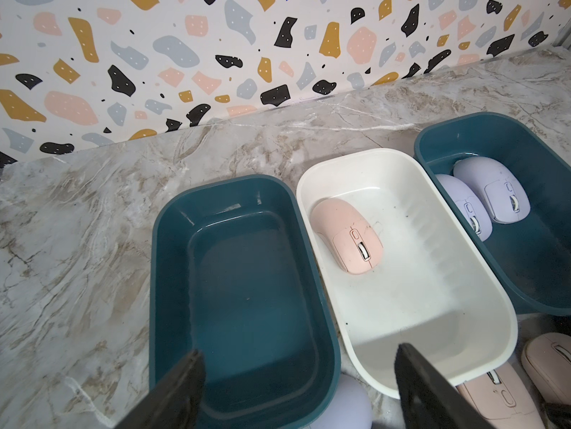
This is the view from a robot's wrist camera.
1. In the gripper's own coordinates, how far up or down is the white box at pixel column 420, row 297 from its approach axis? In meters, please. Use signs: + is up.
-0.117
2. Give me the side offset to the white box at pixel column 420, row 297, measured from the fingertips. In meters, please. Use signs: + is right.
0.151
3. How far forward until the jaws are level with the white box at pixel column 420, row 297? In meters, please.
0.158
